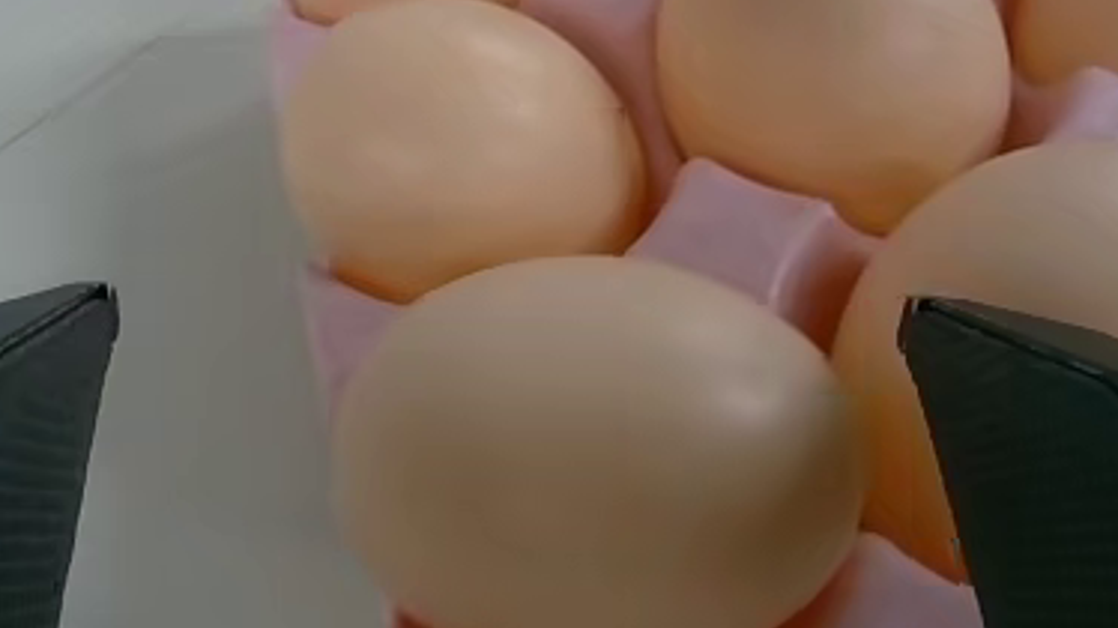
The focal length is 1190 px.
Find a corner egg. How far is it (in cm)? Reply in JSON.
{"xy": [599, 465], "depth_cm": 9.4}
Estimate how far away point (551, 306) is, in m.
0.105
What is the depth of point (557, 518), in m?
0.094
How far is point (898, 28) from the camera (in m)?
0.121
